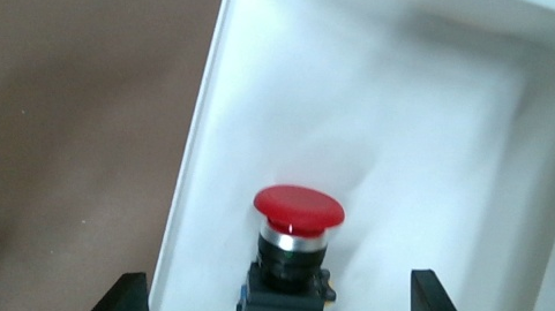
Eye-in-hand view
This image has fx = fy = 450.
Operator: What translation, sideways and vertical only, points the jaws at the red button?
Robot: For the TCP to aim directly at the red button, the required in-plane correction is 8 mm to the right and 20 mm up.
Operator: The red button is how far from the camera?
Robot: In this image, the depth of the red button is roughly 179 mm.
